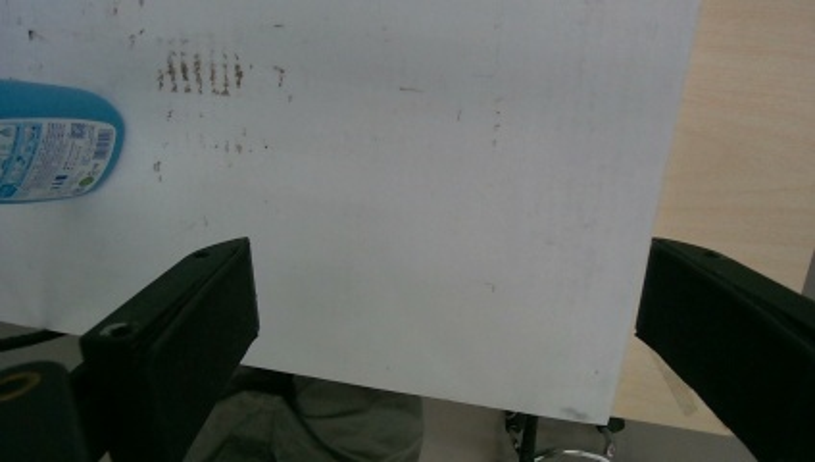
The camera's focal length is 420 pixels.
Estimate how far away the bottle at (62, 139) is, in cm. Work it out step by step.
Real size ≈ 8.1 cm
Edges: (62, 87), (62, 197)
Size in pixels = 197 - 87 = 110 px
Depth = focal length × real size / size in pixels = 420 × 8.1 / 110 = 30.9 cm
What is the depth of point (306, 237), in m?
0.328
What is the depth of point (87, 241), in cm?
36.0
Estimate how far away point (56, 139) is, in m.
0.282
